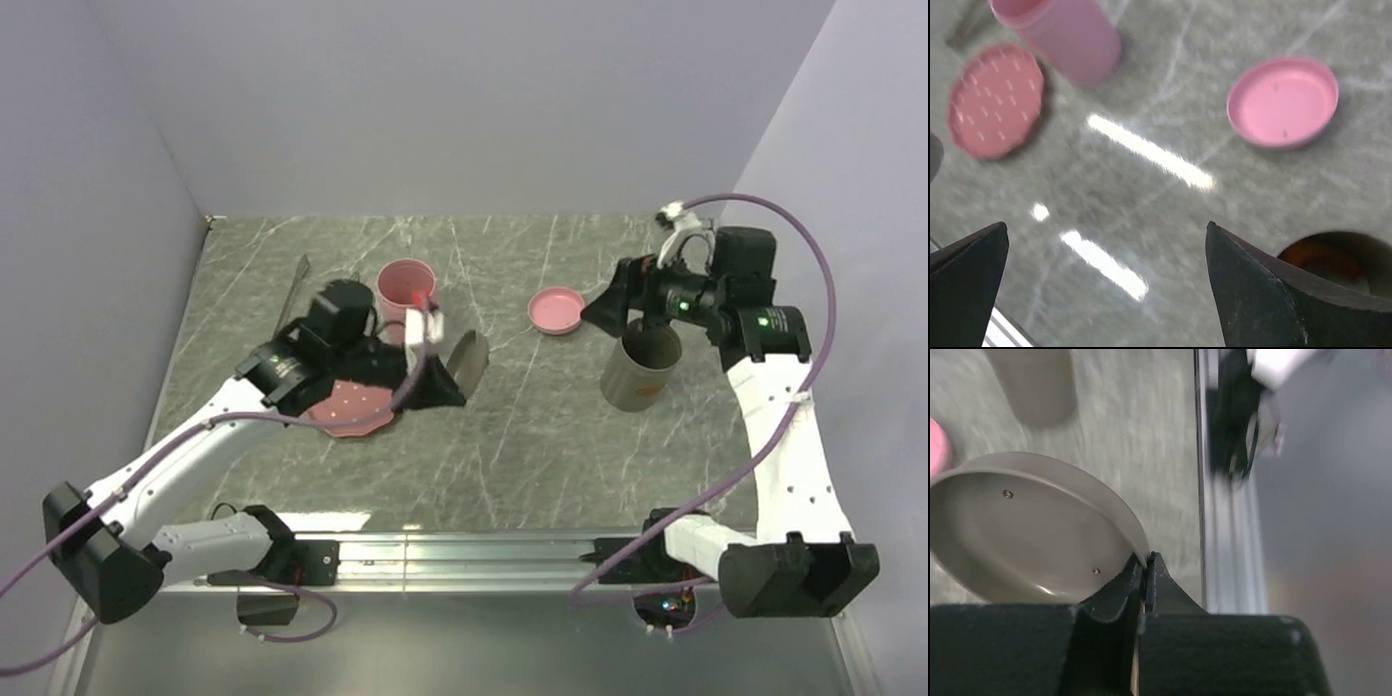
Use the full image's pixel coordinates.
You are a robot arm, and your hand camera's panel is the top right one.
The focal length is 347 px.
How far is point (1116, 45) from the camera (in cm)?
48.9
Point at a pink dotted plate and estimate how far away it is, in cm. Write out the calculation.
Pixel: (996, 98)
Edges: (965, 151), (1027, 51)
Size in the image = √((1027 - 965)² + (151 - 51)²) = 118 px
True size ≈ 19.1 cm
Distance from the camera = focal length × true size / size in the image = 347 × 19.1 / 118 = 56.2 cm
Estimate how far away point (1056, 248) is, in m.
0.488
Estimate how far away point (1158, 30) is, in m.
0.485
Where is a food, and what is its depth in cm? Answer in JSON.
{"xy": [1311, 257], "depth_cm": 34.9}
